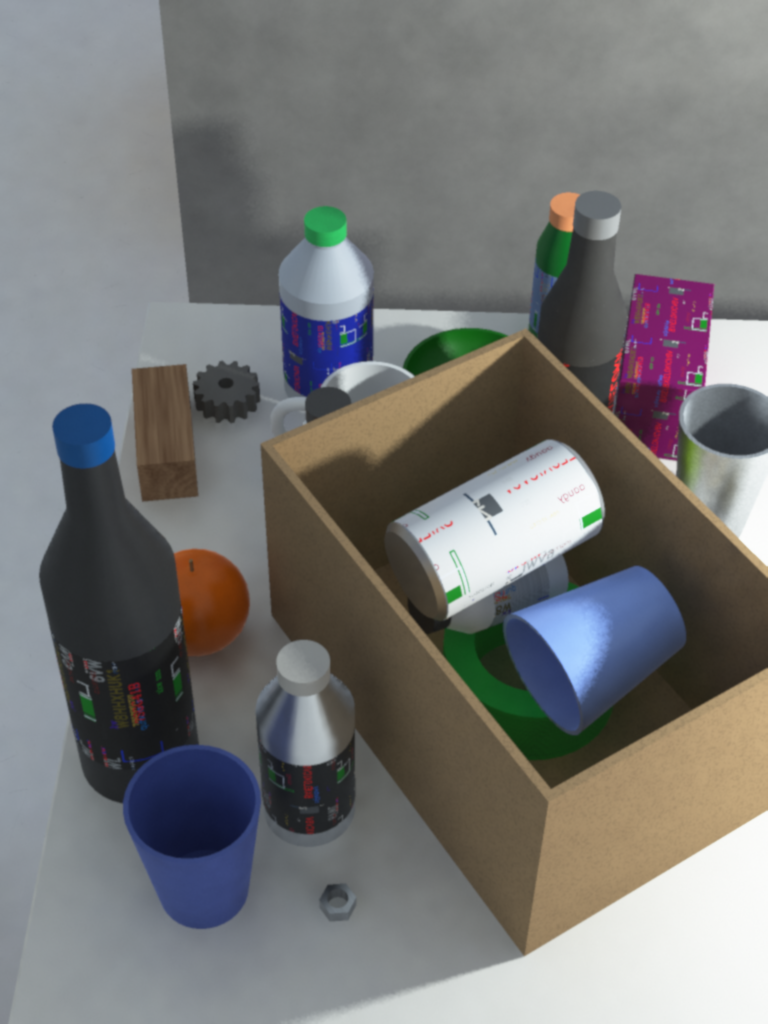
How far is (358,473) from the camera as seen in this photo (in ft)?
3.569

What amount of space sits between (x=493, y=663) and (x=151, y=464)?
0.284 m

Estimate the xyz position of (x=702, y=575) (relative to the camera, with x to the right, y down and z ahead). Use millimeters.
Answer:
(194, 39, 1016)

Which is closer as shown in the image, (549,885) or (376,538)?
(549,885)

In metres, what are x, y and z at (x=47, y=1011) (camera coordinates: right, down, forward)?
(-0.193, 0.286, 0.956)

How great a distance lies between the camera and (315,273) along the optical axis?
119.1 centimetres

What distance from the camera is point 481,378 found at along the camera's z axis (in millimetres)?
1094

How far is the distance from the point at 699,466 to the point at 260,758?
0.365m

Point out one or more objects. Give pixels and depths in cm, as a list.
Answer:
- can (494, 529): 97.8 cm
- cup (729, 432): 118.1 cm

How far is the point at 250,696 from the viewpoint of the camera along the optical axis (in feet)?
3.620

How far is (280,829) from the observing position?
1.024 metres

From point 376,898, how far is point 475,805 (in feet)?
0.339

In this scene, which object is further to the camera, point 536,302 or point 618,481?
point 536,302

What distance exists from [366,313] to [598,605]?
0.339 m

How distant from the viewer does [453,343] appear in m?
1.308

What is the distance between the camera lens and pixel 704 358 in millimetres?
1216

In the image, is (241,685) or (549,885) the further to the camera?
(241,685)

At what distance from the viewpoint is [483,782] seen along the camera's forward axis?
0.924 meters
